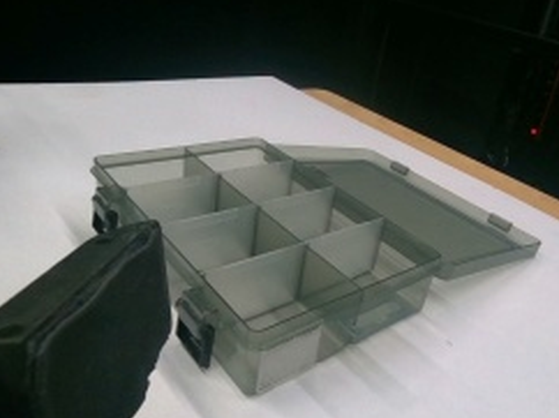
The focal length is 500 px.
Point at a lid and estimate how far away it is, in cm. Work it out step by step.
Position in the image: (472, 236)
Edges: (281, 146), (503, 265)
Apparent span = √((503 - 281)² + (265 - 146)²) = 252 px
Real span ≈ 20.7 cm
Depth = focal length · real span / apparent span = 500 · 20.7 / 252 = 41.1 cm
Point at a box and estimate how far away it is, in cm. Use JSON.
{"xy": [259, 278], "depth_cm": 26.5}
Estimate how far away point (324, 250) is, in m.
0.293
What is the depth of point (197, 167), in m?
0.356
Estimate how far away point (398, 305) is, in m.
0.287
